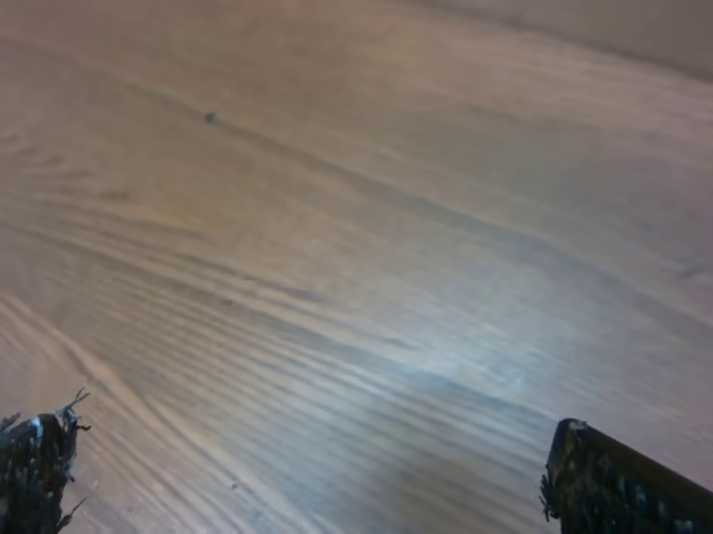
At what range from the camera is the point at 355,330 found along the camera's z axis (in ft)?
1.068

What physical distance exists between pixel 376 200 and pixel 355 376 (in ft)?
0.410

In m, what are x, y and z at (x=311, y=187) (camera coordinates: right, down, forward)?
(-0.035, -0.060, 0.362)

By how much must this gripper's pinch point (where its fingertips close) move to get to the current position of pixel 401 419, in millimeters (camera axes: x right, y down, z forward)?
(36, 61, 211)

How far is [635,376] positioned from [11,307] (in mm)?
449

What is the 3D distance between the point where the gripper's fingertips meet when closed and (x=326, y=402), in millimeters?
226

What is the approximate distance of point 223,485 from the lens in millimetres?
306

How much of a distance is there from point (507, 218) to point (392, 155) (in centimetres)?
9.4

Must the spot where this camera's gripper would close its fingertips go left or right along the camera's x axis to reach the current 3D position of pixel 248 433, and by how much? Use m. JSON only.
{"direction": "left", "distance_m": 0.063}

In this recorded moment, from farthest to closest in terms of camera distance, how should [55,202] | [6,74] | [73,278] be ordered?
[6,74] > [55,202] > [73,278]

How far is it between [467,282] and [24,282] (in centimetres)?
34.7

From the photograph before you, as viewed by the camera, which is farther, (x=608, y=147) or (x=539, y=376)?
(x=608, y=147)

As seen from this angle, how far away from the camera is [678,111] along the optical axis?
0.341m

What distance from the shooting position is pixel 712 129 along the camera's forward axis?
0.334m

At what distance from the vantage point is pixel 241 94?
0.396 metres

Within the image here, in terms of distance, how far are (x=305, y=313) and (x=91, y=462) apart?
183 millimetres

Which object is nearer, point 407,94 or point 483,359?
point 483,359

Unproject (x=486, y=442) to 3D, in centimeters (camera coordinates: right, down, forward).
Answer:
(7.7, 10.5, 29.6)

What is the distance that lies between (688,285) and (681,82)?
0.145 metres

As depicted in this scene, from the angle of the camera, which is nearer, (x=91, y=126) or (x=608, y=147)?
(x=608, y=147)

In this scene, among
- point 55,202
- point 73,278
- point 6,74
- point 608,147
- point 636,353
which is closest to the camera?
point 636,353

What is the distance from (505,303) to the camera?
0.319 m

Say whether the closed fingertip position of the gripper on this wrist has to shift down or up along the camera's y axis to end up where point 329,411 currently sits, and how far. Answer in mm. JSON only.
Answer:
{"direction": "down", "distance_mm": 59}

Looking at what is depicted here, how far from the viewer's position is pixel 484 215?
338 millimetres

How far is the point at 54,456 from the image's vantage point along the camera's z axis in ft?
0.268

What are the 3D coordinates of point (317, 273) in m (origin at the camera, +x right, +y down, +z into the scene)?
(-0.028, 0.005, 0.341)

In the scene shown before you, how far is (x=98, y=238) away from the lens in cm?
37.4
